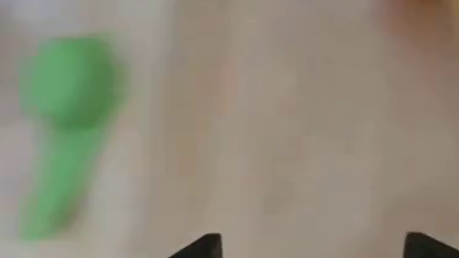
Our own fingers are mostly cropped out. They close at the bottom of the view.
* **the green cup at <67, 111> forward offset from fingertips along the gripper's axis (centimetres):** 14.0
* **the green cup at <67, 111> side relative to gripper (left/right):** left
